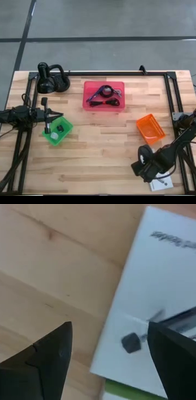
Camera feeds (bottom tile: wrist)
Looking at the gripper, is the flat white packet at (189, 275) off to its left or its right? right
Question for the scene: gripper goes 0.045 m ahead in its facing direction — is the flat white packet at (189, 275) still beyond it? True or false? false
